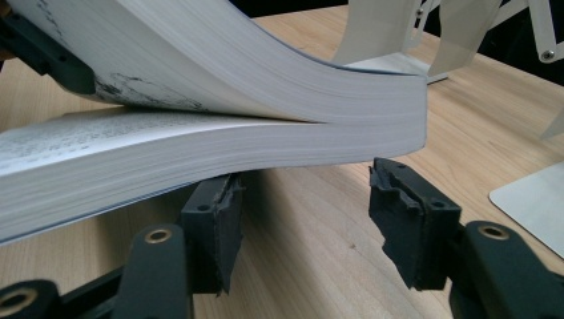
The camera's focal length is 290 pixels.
the page block located at (266, 148) range from camera ... 11.5 cm
point (496, 128) camera depth ... 28.1 cm
point (499, 97)/point (99, 180) closer to camera ... Point (99, 180)
